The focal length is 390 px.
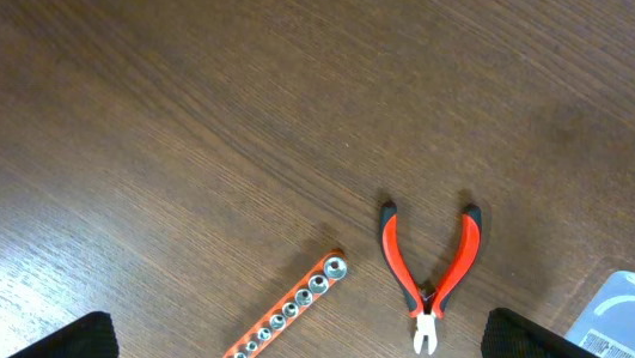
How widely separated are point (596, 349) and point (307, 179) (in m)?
0.24

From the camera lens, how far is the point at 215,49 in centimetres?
29.4

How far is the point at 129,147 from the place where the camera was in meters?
0.29

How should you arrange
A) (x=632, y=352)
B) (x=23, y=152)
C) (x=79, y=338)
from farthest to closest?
1. (x=23, y=152)
2. (x=632, y=352)
3. (x=79, y=338)

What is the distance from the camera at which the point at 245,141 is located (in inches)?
11.46

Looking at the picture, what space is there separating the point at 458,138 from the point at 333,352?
7.19 inches

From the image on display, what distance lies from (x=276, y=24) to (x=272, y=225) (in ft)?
0.49

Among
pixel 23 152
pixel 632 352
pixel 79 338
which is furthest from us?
pixel 23 152

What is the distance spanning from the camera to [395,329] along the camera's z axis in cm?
28.4

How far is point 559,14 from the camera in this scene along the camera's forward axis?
0.28 m

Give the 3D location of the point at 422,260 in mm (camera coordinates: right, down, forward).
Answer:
(76, 59, 284)

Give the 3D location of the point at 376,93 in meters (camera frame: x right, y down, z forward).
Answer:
(0.042, -0.062, 0.288)

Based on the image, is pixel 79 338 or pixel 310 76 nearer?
pixel 79 338

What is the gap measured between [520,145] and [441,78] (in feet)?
0.24

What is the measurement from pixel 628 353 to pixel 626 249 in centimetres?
7.4

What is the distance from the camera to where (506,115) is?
0.28 m

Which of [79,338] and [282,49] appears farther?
[282,49]

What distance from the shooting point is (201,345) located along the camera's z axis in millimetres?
290

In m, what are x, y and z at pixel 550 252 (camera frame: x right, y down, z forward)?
(0.166, 0.052, 0.281)

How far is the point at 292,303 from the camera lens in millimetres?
271

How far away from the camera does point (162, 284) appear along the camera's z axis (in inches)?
11.51

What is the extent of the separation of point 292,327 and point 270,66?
19.6 cm

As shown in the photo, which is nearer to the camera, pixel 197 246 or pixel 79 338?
pixel 79 338
